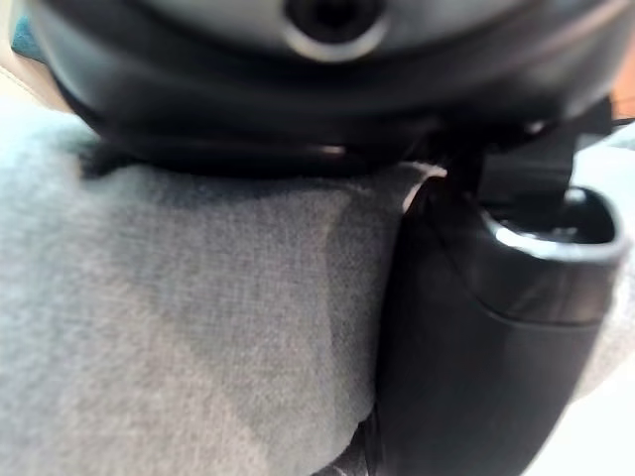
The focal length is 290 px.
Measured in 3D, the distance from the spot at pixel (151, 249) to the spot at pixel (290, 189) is 3.1 cm.
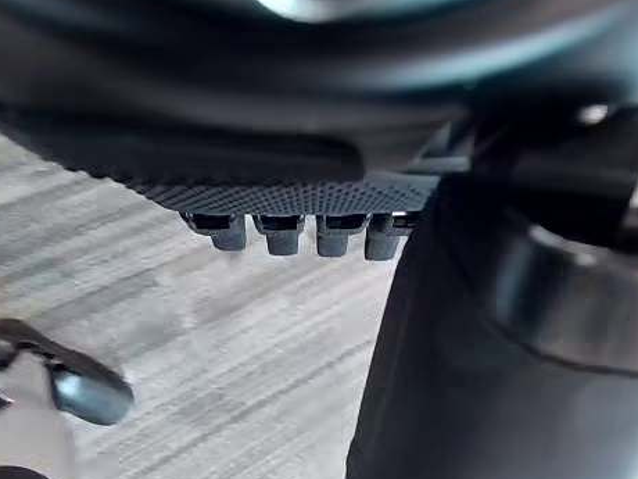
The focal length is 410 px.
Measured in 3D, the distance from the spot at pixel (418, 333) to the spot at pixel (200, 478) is 67.0 cm.
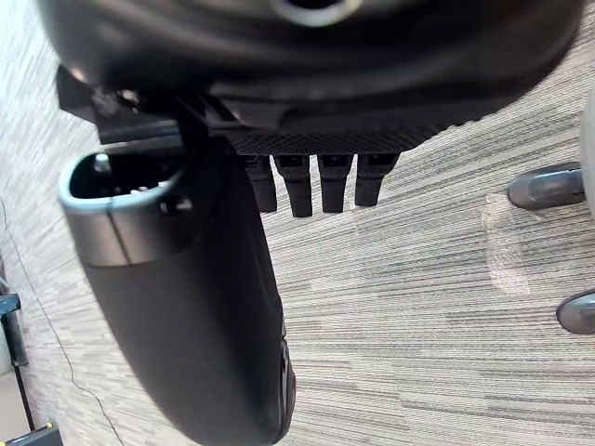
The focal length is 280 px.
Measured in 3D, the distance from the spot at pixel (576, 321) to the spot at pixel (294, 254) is 54.9 cm.
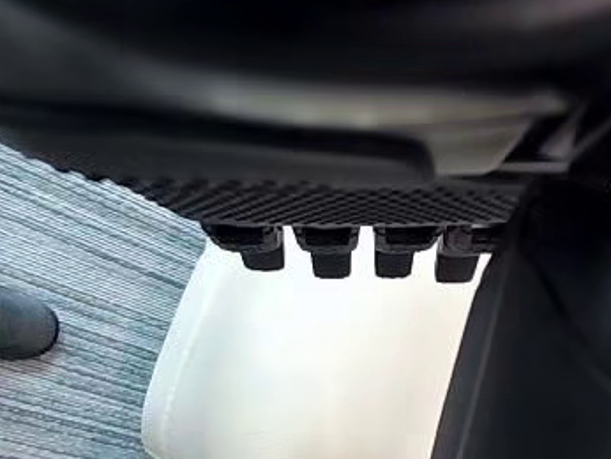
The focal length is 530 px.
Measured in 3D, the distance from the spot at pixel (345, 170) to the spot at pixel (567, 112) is 2.6 cm.
